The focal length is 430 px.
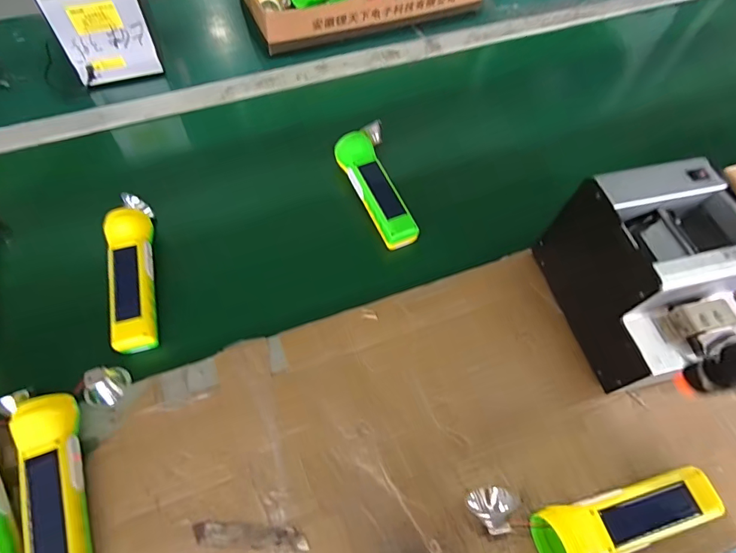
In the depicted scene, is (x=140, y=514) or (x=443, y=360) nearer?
(x=140, y=514)

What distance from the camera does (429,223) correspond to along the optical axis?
3.535ft

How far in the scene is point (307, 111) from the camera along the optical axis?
0.981 m

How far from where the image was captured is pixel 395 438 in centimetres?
42.9

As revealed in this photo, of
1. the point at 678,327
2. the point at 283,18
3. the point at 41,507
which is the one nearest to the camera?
the point at 41,507

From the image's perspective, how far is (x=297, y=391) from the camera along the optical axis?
17.43 inches

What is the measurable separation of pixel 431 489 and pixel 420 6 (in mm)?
745

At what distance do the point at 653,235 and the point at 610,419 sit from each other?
0.190 m

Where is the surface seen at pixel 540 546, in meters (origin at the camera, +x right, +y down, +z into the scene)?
(0.151, 0.238, 0.395)

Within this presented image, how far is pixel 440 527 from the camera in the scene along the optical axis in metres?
0.398

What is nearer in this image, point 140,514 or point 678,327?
point 140,514

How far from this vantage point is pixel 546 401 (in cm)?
46.8

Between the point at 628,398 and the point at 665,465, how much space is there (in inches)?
2.62

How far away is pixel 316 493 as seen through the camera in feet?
1.321

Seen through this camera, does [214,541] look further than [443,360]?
No

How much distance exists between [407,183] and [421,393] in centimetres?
70.4

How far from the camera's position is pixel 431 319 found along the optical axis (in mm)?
492

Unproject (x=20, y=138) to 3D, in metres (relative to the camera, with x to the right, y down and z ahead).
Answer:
(-0.502, -0.199, 0.589)

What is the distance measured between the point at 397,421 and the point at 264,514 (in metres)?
0.150

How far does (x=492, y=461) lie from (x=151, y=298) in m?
0.393

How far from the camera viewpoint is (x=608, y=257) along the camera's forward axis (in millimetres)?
449

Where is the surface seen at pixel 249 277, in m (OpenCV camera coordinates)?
(-0.280, 0.001, 0.998)

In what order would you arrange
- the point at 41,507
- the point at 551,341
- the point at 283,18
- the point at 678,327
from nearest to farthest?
the point at 41,507
the point at 678,327
the point at 551,341
the point at 283,18
